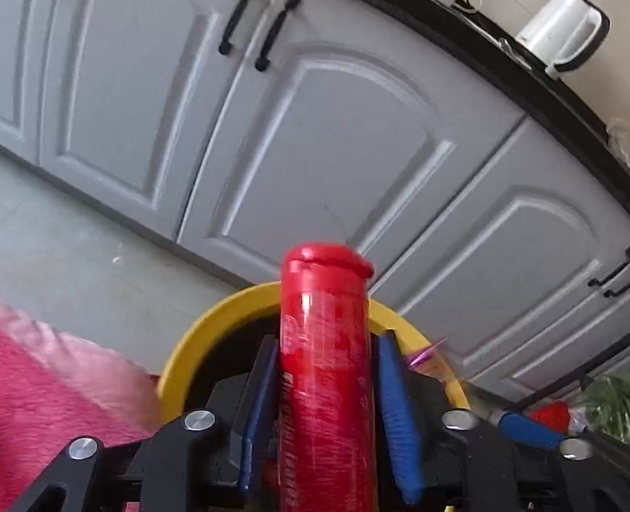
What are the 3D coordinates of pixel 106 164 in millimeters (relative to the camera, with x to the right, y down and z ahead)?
(-426, -186, 700)

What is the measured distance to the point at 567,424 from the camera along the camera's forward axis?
2.504 feet

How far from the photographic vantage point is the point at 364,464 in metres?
0.095

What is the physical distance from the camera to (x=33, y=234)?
0.743 meters

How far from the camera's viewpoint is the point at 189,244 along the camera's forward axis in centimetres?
80.0

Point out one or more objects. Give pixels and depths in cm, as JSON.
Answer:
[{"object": "red plastic tube", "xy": [325, 396], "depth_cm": 9.9}]

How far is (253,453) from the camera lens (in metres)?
0.074

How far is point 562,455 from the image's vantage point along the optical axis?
2.42 inches

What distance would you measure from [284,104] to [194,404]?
450 millimetres

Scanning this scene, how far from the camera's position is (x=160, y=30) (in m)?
0.500

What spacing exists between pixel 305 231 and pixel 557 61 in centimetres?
68.7

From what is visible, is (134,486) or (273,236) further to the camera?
(273,236)

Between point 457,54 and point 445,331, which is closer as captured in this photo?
point 457,54

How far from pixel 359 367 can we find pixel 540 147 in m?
0.550

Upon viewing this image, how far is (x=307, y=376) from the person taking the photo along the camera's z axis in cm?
10.2

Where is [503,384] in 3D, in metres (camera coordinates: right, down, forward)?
(0.503, 0.345, 0.919)

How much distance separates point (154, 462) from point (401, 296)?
740mm
